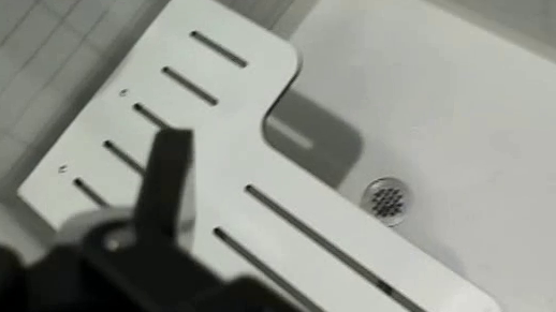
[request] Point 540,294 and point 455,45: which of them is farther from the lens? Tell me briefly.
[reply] Point 455,45 is more distant.
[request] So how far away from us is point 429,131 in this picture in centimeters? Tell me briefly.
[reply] I'd say 196 centimetres.
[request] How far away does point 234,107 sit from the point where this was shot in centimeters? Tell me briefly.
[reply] I'd estimate 152 centimetres.
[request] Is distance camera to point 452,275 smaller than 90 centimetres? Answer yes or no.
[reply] no
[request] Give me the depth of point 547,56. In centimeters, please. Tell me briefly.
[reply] About 191 centimetres from the camera.
